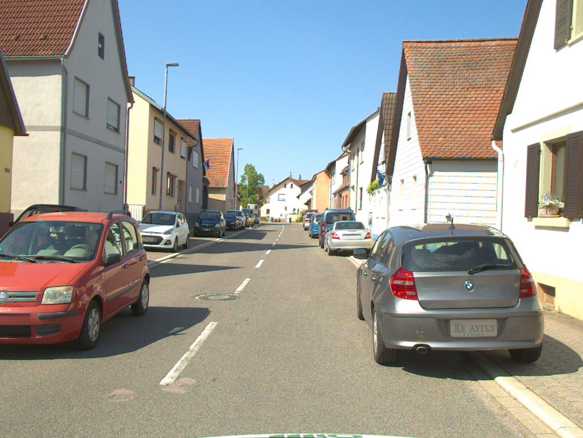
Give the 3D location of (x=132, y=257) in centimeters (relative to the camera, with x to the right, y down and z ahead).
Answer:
(-213, 49, 788)

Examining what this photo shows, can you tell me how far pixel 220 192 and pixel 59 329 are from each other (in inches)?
2727

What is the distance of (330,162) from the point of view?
6606 cm

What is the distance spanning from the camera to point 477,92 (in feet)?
67.8

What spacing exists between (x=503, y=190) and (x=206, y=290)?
6.45 m

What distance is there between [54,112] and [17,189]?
302 centimetres

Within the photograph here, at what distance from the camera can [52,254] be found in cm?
739

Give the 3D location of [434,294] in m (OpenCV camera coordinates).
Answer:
(1.38, 0.69, 5.72)

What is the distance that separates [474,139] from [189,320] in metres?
13.5

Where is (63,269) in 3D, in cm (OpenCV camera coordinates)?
(-276, 58, 708)

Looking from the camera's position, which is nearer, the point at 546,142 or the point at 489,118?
the point at 546,142

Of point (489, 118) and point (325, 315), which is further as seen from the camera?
point (489, 118)

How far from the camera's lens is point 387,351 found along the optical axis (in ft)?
19.9

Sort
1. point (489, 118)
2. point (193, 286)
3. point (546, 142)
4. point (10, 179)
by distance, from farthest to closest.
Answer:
1. point (489, 118)
2. point (10, 179)
3. point (193, 286)
4. point (546, 142)

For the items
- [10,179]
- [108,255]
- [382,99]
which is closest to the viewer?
[108,255]

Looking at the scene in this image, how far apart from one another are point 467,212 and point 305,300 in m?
9.65

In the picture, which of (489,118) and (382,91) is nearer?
(489,118)

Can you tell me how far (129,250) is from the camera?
28.6ft

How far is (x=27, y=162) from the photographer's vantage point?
21199mm

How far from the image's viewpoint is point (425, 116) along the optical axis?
20.4 metres

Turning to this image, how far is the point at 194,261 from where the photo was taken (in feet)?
63.7

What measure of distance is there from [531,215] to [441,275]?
5876 mm

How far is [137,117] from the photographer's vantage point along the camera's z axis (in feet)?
110
